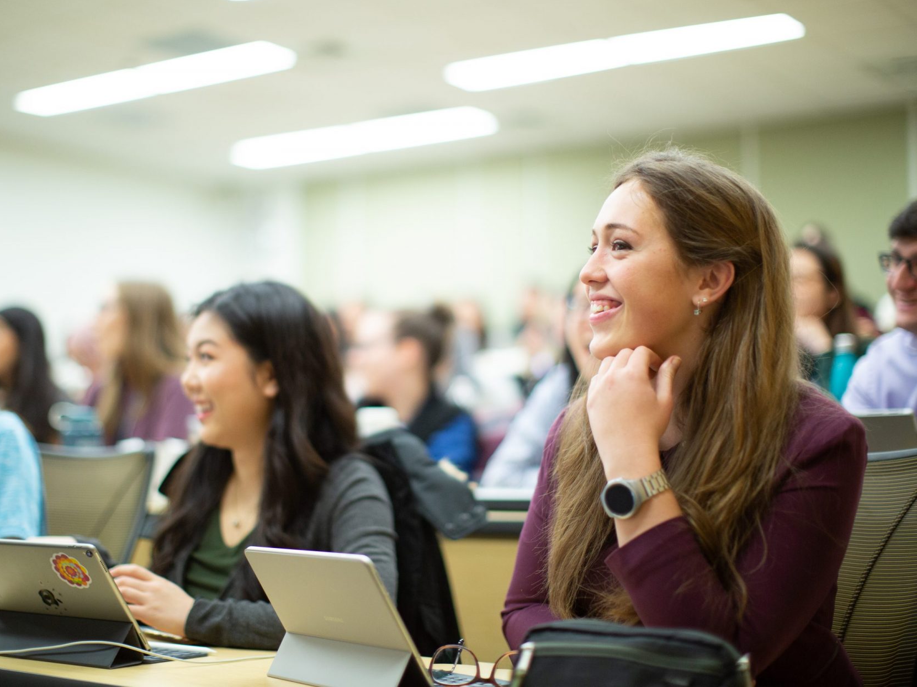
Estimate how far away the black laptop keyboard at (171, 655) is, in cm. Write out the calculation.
Opposite edges: (143, 657), (208, 652)
Physical size ≈ 10.7 cm
Size in the image = sqrt((208 - 143)^2 + (657 - 652)^2) = 65 px
Focal length ≈ 940 px
Depth = focal length * physical size / size in the image = 940 * 10.7 / 65 = 154.7 cm
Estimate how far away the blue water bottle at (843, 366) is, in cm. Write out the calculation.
Opposite edges: (847, 333), (838, 399)
Physical size ≈ 23.6 cm
Size in the image = sqrt((847 - 838)^2 + (399 - 333)^2) = 67 px
Depth = focal length * physical size / size in the image = 940 * 23.6 / 67 = 331.1 cm
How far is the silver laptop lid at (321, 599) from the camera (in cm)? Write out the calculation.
Opposite edges: (246, 549), (417, 652)
Physical size ≈ 27.4 cm
Size in the image = sqrt((417 - 246)^2 + (652 - 549)^2) = 200 px
Depth = focal length * physical size / size in the image = 940 * 27.4 / 200 = 128.8 cm
